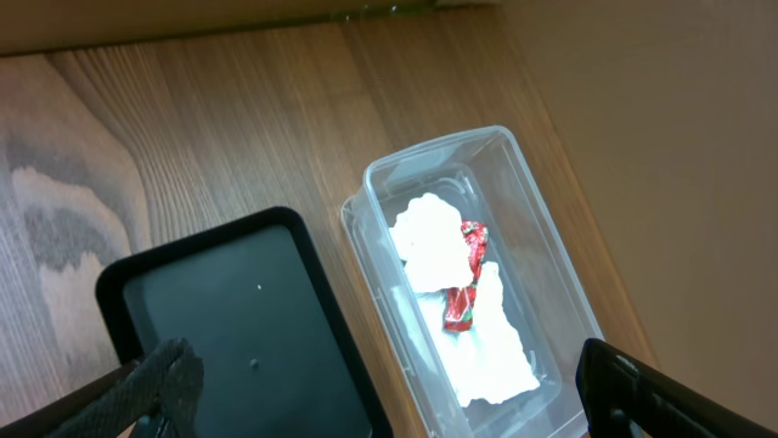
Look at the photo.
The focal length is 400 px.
[INFO] fingertips → the black tray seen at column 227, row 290: 34 cm
